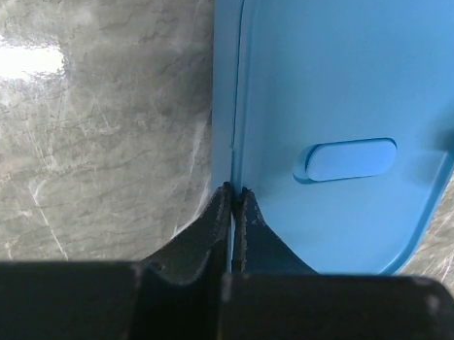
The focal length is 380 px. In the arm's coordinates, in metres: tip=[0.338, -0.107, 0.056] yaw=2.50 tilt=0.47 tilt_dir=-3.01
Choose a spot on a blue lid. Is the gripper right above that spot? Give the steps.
Blue lid: pixel (366, 28)
Going straight down, the gripper lands at: (222, 165)
Gap right in the picture ≈ 0.043 m
Gap up in the picture ≈ 0.062 m
Picture right, in the arm's axes = (cos(yaw), sin(yaw)) = (cos(2.50), sin(2.50)) = (-0.801, 0.598)
Picture up, in the arm's axes = (-sin(yaw), cos(yaw)) = (-0.598, -0.801)
Move = gap right × picture right + gap up × picture up = 0.043 × (-0.801, 0.598) + 0.062 × (-0.598, -0.801) = (-0.072, -0.024) m
Goal = tip + move = (0.338, -0.107) + (-0.072, -0.024) = (0.266, -0.131) m
Distance to move = √((-0.072)² + (-0.024)²) = 0.076 m
Lined up (within 0.02 m)? 0.076 ≥ 0.02, so no
